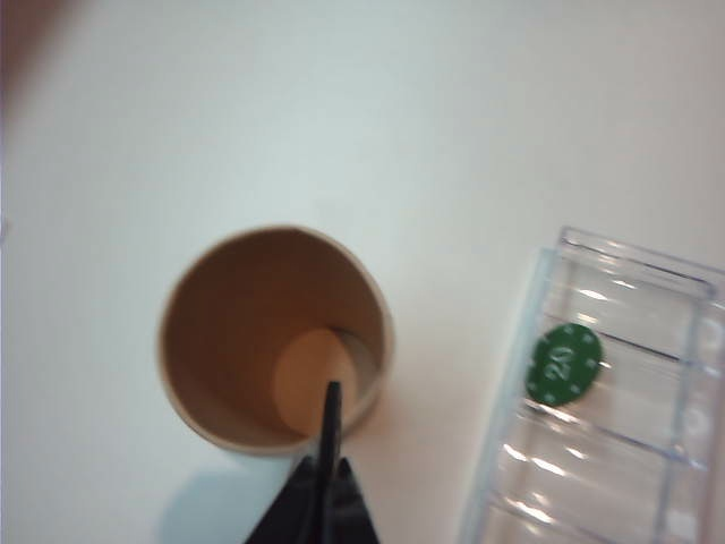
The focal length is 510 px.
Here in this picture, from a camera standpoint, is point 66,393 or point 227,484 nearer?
point 227,484

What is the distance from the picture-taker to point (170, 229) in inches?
11.48

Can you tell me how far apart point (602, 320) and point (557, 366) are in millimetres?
44

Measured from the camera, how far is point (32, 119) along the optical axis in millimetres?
333

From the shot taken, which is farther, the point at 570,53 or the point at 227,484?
the point at 570,53

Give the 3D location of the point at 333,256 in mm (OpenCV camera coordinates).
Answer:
(-13, -6, 179)

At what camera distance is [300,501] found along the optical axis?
0.08m

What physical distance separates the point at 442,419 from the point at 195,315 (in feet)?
0.41

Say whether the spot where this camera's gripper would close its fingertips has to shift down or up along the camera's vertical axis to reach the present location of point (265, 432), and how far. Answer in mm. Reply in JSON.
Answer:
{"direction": "down", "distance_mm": 19}

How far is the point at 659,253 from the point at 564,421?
9.9cm

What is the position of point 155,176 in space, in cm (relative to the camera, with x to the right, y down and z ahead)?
(-12.8, -5.8, 30.7)

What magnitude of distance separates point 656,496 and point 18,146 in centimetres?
39.9

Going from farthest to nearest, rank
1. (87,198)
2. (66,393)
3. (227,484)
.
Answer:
1. (87,198)
2. (66,393)
3. (227,484)

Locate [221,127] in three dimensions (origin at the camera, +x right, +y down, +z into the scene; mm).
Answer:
(-92, -89, 316)

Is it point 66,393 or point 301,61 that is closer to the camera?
point 66,393

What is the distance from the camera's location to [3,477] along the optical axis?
0.25 m

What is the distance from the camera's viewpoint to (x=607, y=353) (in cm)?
24.2

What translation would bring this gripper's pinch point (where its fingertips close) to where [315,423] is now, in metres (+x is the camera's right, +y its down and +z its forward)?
(-0.017, 0.031, 0.143)

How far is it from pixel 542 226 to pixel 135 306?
0.721 feet

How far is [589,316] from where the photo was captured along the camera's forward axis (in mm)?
250

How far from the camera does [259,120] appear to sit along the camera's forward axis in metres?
0.32

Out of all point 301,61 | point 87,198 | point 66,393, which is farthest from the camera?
point 301,61

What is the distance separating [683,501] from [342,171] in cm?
22.8

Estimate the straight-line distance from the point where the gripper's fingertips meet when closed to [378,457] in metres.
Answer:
0.15

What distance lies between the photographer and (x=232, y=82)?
329 millimetres

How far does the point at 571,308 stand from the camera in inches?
9.92

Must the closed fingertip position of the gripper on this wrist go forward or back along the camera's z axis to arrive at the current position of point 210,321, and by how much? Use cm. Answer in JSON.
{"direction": "forward", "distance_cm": 8.6}
